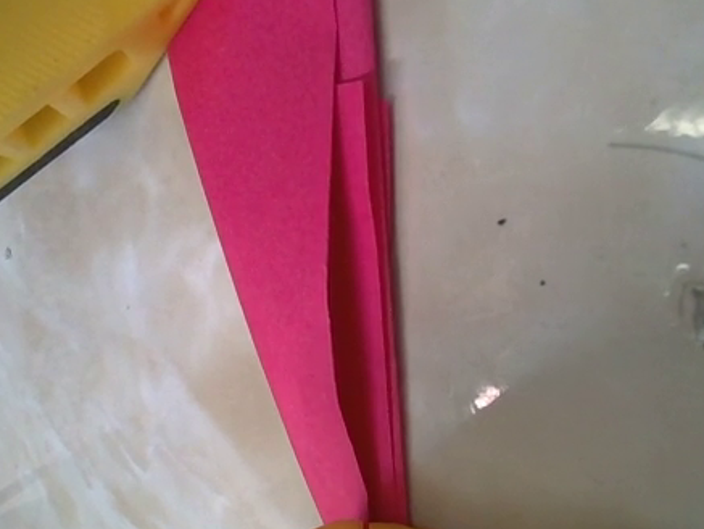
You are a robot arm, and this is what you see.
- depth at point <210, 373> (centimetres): 11
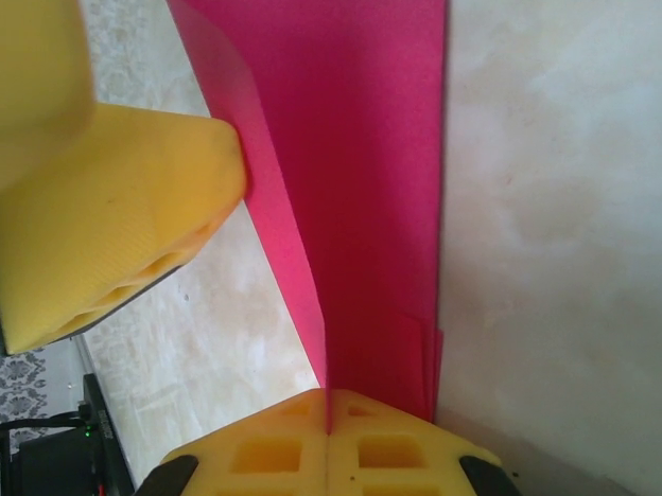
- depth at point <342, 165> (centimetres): 9
